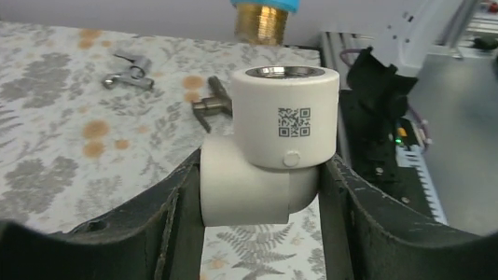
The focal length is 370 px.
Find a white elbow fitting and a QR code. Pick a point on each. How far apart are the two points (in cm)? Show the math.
White elbow fitting: at (258, 171), depth ≈ 12.2 cm
QR code: at (294, 119), depth ≈ 11.5 cm
Gap across the image ≈ 2.1 cm
Depth gap = 12.2 - 11.5 = 0.7 cm
Distance = sqrt(gap across the image^2 + depth gap^2) = sqrt(2.1^2 + 0.7^2) = 2.2 cm
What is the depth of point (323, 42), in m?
0.800
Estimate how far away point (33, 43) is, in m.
0.701
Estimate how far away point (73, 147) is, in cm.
53.0
